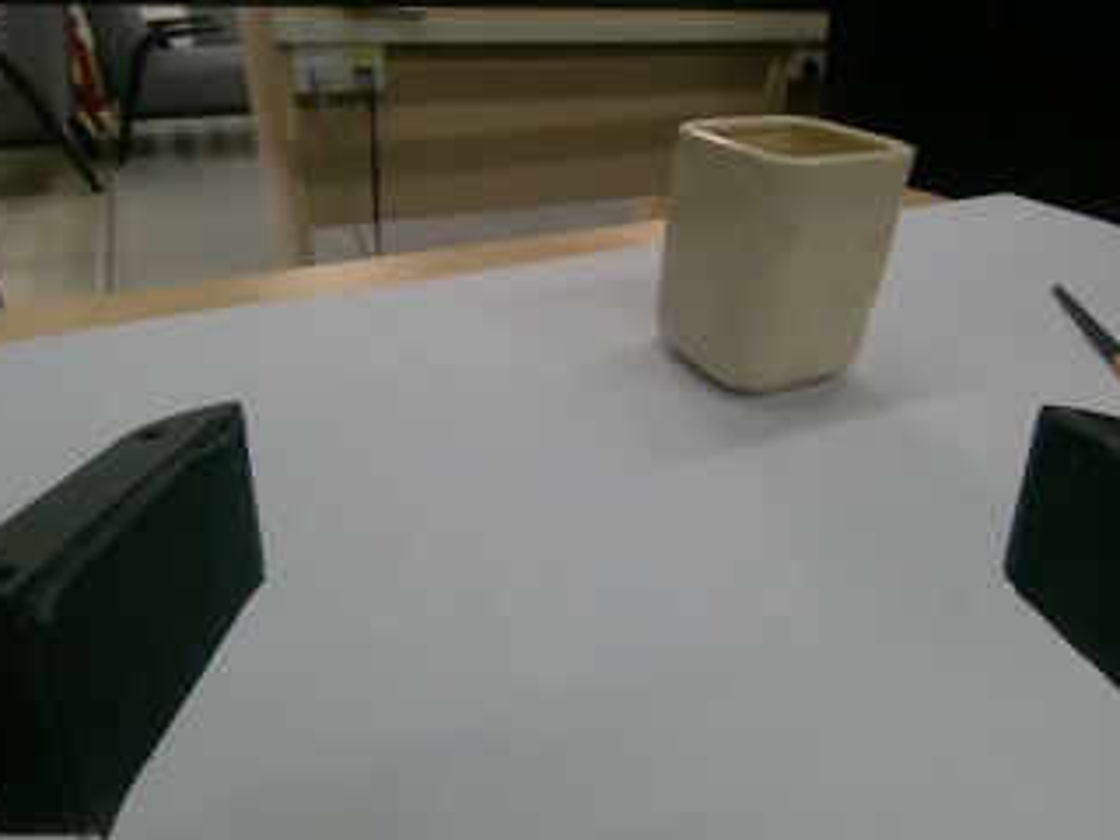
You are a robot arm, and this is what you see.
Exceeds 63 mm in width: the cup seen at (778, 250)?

yes

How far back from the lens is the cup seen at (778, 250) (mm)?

About 306 mm.

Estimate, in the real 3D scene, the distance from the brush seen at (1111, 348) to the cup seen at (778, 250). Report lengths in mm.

My estimate is 225 mm.

